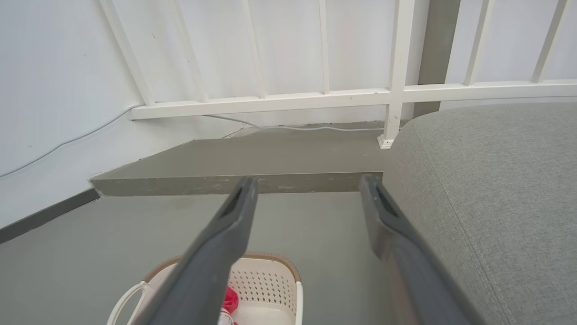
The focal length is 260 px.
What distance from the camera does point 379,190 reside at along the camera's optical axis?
0.095 metres

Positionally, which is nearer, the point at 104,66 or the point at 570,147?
the point at 570,147

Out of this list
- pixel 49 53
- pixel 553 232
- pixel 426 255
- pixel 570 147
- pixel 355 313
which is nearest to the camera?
pixel 426 255

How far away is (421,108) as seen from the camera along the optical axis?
958 mm

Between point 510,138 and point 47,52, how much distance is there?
1.047m

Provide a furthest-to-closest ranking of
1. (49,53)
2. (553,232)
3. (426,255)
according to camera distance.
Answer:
(49,53), (553,232), (426,255)

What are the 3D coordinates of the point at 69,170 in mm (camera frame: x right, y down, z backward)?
(-706, 27, -834)

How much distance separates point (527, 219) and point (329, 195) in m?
0.558

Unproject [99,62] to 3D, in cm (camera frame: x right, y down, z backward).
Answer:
(-56.0, -29.5, -76.4)

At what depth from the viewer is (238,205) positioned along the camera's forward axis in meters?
0.090

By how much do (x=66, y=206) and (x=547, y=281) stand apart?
1166 millimetres

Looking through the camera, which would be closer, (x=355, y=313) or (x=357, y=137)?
(x=355, y=313)

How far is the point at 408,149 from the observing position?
0.404 meters

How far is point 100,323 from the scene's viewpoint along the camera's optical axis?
1.769 ft

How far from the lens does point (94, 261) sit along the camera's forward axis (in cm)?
68.2

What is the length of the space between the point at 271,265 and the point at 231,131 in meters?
0.744

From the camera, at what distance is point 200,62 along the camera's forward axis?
950 millimetres

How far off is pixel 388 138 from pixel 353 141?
11.5cm

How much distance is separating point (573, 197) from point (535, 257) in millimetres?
83

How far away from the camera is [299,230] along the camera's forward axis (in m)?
0.674

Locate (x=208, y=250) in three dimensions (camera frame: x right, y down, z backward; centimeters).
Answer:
(-2.2, 2.5, -7.3)

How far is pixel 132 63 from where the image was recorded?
78.2 centimetres
